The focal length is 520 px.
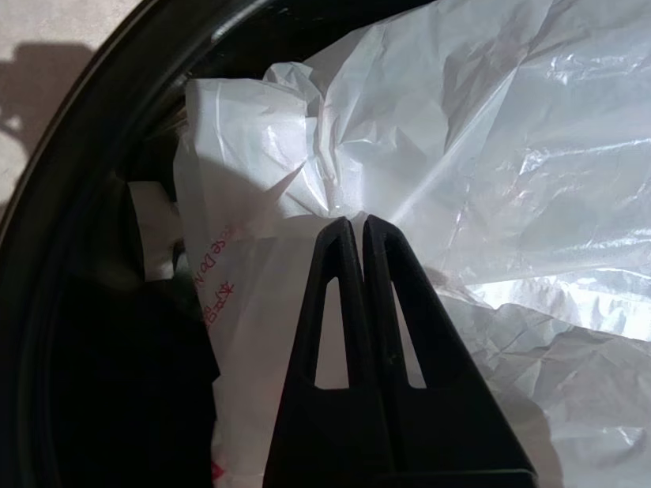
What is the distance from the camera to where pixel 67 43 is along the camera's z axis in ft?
1.058

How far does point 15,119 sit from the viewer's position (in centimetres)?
32.2

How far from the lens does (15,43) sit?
0.312 meters

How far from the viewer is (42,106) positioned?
32.8 centimetres

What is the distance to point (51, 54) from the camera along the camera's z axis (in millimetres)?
321
